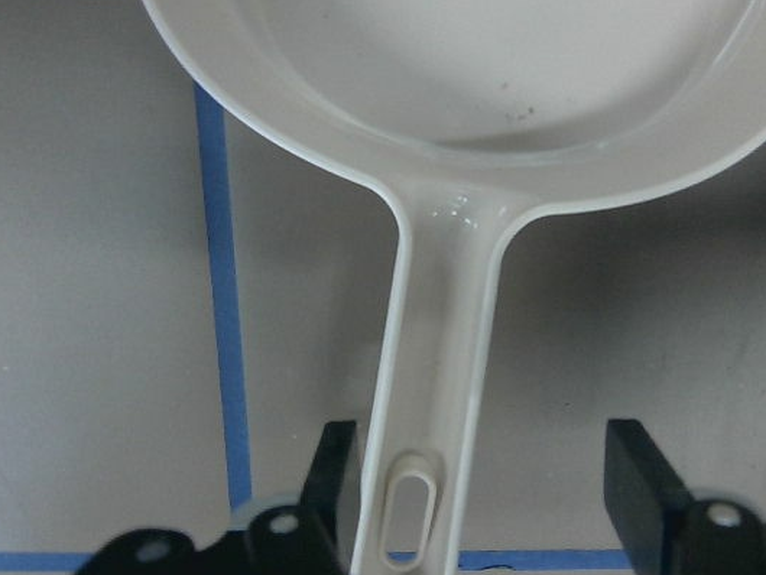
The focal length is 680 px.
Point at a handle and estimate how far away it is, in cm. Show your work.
Pixel: (457, 234)
Edge pixels: (374, 405), (478, 417)
Apparent size = sqrt((478 - 374)^2 + (417 - 405)^2) = 105 px
Real size: about 3.1 cm
Distance = focal length * real size / apparent size = 680 * 3.1 / 105 = 20.1 cm
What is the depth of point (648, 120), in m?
0.248
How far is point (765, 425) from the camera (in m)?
0.283
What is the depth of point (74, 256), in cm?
26.0
